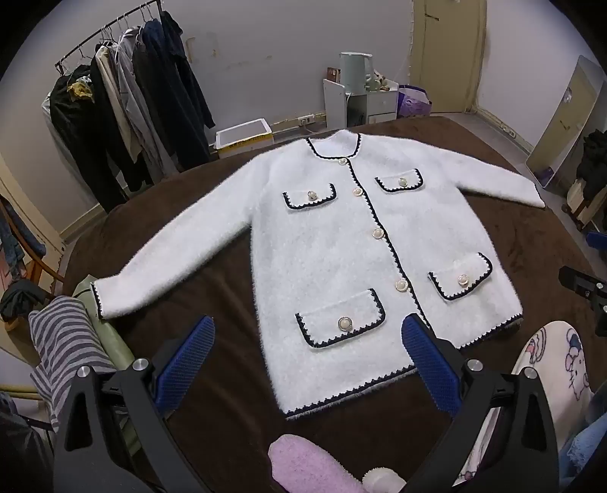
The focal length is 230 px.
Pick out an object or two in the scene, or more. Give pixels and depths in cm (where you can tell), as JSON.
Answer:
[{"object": "kettle", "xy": [357, 87], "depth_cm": 107.6}, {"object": "brown bedspread", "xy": [213, 277], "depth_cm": 38.8}, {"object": "white fuzzy cardigan", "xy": [334, 243], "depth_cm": 40.3}, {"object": "striped garment", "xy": [65, 341]}, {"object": "clothes rack", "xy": [125, 95]}]

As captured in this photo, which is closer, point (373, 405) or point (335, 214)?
point (373, 405)

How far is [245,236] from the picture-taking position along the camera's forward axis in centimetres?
43.1

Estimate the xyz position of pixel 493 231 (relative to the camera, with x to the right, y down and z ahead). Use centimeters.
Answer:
(42.1, -4.3, 39.1)

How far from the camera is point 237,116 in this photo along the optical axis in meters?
1.224

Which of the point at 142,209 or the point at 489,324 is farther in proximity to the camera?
the point at 142,209

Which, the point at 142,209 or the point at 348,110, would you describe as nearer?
the point at 142,209

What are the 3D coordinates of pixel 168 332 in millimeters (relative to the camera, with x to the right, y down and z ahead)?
(-237, 141, 331)

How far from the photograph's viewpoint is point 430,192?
444 mm

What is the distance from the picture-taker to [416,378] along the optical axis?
0.270 metres

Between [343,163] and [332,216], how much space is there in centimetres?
16.5

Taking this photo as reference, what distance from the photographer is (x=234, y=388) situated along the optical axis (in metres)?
0.282

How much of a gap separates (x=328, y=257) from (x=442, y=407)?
33.3 cm

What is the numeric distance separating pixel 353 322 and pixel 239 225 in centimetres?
27.0

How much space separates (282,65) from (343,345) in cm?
146.1

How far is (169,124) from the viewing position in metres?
0.711

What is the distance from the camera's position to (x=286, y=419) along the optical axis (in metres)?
0.243

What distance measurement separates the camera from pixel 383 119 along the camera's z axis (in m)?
1.293
